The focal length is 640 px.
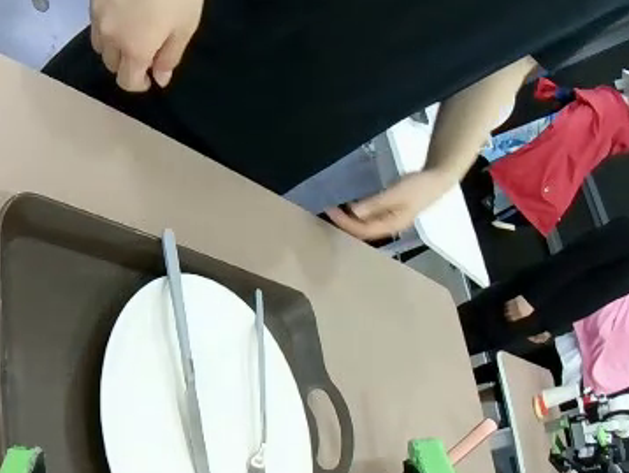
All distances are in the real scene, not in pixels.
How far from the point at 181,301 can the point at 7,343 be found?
5.78 inches

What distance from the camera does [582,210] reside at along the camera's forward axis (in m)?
4.909

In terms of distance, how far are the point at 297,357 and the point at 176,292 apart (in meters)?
0.212

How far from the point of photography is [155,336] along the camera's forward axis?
0.447 m

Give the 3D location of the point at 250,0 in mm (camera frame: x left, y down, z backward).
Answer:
(55, -224, -576)

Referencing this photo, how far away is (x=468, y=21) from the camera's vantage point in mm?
587

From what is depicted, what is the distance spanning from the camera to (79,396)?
38.6 centimetres

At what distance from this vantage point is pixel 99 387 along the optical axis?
378 millimetres

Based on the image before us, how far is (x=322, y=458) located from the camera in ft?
2.068

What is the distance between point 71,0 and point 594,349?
106.80 inches

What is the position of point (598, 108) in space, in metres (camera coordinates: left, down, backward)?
(-1.022, -0.463, -2.107)

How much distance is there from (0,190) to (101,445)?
7.31 inches

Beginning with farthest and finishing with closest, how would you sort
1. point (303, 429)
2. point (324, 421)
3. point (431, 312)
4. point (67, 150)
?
point (431, 312)
point (324, 421)
point (303, 429)
point (67, 150)

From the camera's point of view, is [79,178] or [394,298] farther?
[394,298]

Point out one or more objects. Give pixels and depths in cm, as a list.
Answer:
- plate (157, 459): 40.8 cm

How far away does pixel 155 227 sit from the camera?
1.737ft

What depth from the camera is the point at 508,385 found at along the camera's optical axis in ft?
6.803

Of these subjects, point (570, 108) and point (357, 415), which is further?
point (570, 108)
